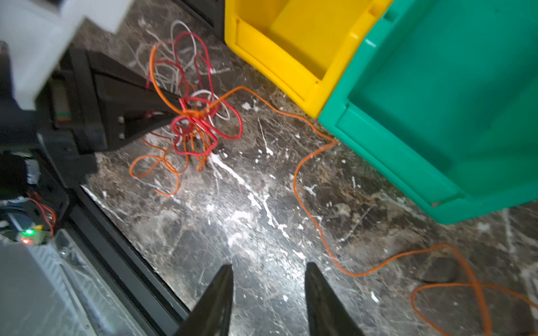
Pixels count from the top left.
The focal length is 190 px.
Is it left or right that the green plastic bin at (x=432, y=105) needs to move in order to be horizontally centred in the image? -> left
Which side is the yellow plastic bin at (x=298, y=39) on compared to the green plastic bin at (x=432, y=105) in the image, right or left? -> left
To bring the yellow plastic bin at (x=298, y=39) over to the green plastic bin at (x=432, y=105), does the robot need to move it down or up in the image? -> down
